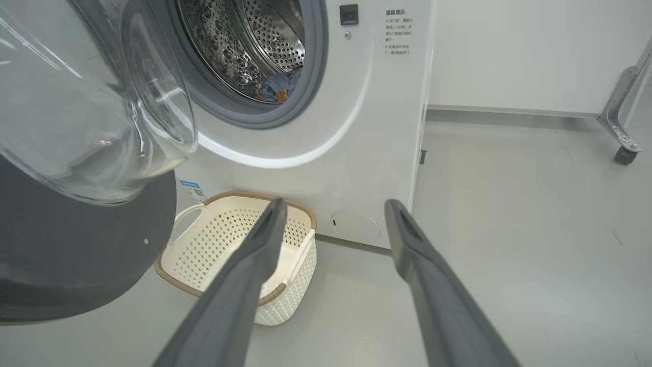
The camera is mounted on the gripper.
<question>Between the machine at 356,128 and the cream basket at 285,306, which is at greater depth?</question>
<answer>The cream basket.</answer>
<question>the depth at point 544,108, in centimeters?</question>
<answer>~79.7 centimeters.</answer>
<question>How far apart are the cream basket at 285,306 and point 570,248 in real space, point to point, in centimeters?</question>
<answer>~59.4 centimeters.</answer>
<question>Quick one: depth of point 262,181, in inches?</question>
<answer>~20.2 inches.</answer>
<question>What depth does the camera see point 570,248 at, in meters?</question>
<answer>~0.511 meters.</answer>
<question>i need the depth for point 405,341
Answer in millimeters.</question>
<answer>~426 millimeters.</answer>
